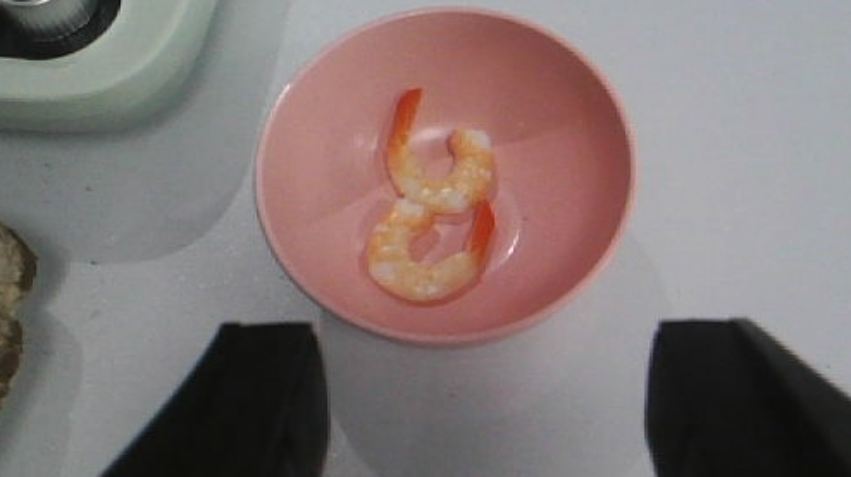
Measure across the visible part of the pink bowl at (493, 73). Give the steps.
True span ≈ 13.3 cm
Edge pixels: (255, 176), (633, 176)
Apparent span = 633 − 255 = 378 px
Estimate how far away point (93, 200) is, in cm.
36.2
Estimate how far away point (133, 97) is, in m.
0.331
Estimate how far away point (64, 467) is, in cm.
31.1
